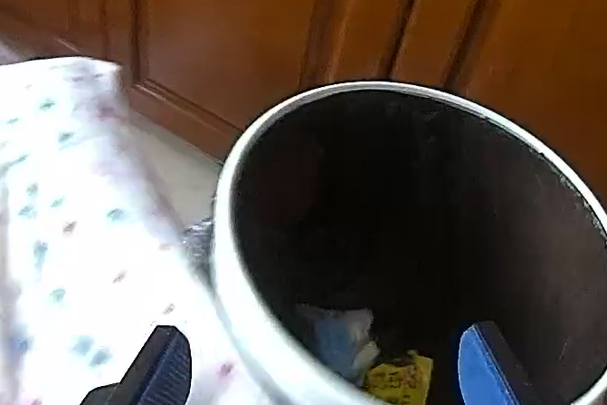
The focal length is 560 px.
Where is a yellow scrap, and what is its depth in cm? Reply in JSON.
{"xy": [400, 382], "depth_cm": 36.2}
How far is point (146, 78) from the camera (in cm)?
83.0
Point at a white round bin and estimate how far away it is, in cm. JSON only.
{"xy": [248, 321], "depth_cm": 19.4}
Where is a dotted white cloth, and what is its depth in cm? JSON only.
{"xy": [3, 213], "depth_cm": 22.9}
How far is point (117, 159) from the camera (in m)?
0.27
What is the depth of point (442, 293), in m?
0.37
